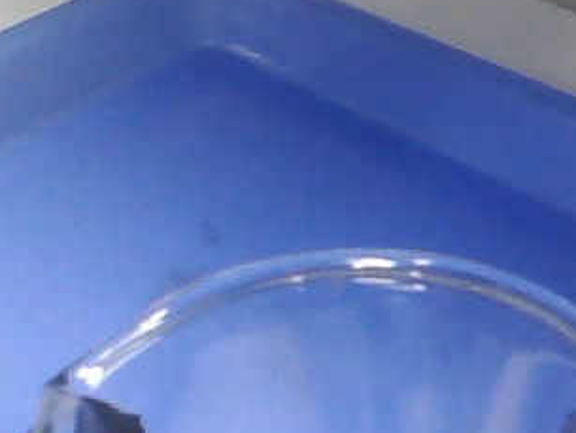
The depth of the point at 174,80 is 38.5 cm.
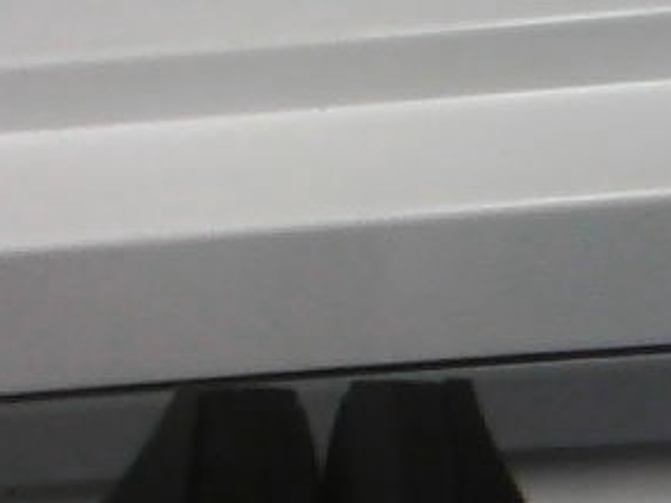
The depth of the point at 455,387 is 13.4 cm.
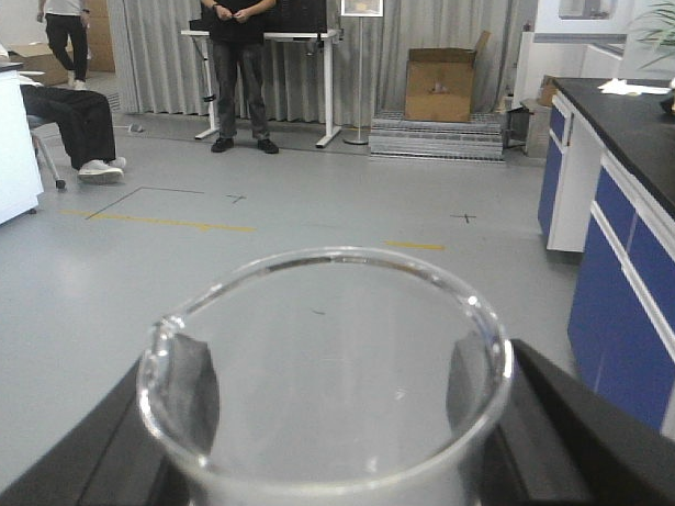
The depth of the point at 395,392 is 11.5 cm.
